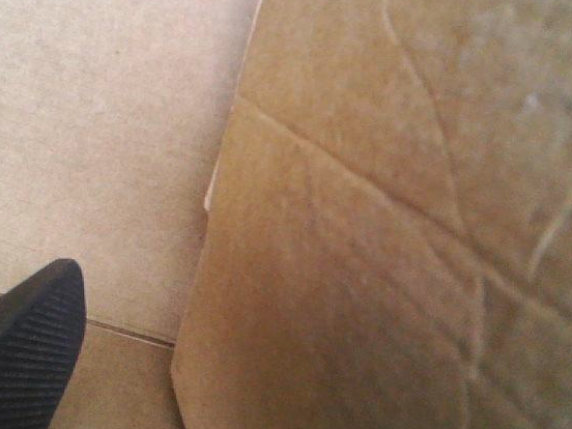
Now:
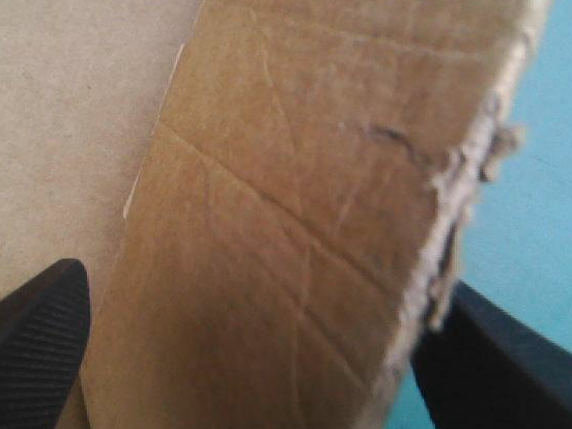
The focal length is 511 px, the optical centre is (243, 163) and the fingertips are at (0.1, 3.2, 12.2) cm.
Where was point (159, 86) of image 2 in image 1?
[225, 49]
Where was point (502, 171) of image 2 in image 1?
out of view
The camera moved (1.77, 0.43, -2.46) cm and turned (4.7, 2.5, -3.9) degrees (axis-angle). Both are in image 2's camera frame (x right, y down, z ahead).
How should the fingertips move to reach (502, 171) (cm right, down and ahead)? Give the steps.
In image 1: out of view, so can't triangulate
Estimated depth: about 18.1 cm
Right of the camera = (x - centre x) * depth / focal length = (502 - 243) * 18.1 / 511 = 9.2 cm
Down from the camera = (y - centre y) * depth / focal length = (171 - 163) * 18.1 / 511 = 0.3 cm
From the fingertips = (right, down, depth) - fingertips = (9.2, 0.3, 18.1) - (0.1, 3.2, 12.2) = (9.1, -2.9, 5.9) cm
Between the fingers? no
